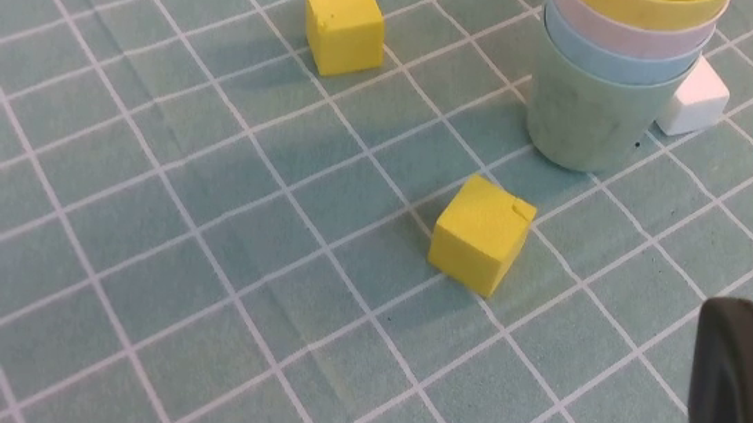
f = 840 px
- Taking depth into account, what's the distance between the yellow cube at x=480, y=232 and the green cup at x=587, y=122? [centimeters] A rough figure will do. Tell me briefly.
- The straight-line distance between the yellow cube at x=480, y=232 and the green cup at x=587, y=122 is 8cm.
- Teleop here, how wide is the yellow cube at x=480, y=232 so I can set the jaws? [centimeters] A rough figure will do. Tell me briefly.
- To fit around the yellow cube at x=480, y=232, the fingers should spread 4cm.
